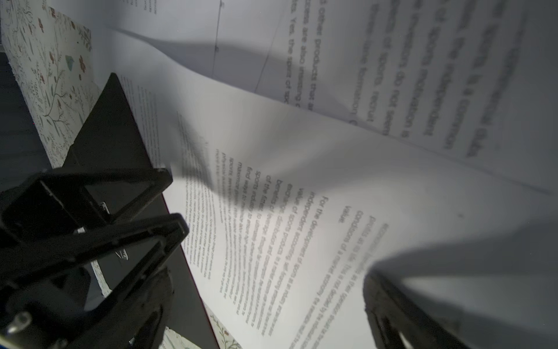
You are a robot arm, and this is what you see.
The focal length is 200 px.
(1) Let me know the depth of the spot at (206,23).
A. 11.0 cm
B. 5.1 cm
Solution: A
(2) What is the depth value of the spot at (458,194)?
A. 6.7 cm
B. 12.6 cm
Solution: A
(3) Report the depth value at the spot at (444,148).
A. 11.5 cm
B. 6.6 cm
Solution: B
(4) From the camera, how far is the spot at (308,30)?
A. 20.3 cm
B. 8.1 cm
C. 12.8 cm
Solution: B
